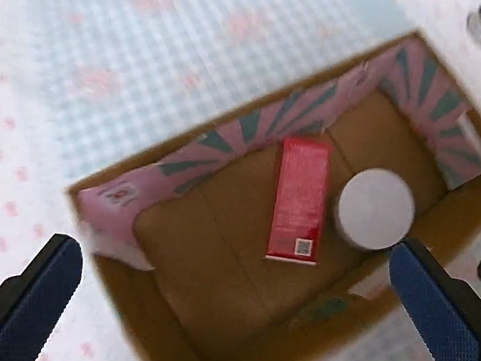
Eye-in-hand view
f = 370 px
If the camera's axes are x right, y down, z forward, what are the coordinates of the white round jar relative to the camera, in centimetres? [11.3, 5.7, 28.2]
